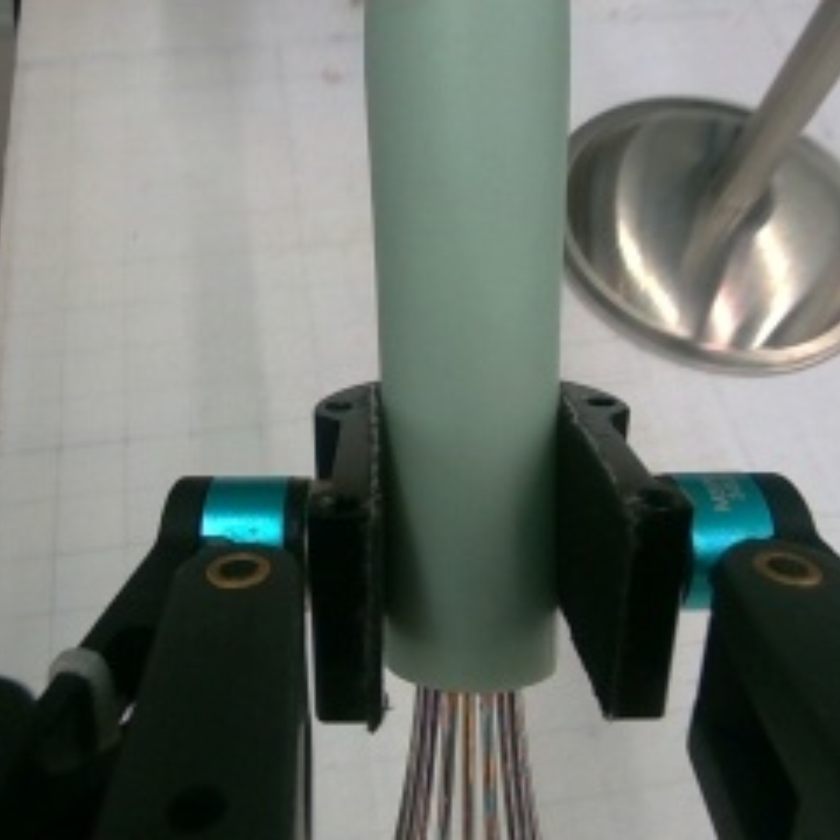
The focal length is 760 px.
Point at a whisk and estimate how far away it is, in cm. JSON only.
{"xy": [470, 792], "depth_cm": 9.0}
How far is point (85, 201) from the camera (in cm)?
32.0
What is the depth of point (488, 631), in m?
0.091
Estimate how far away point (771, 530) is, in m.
0.076
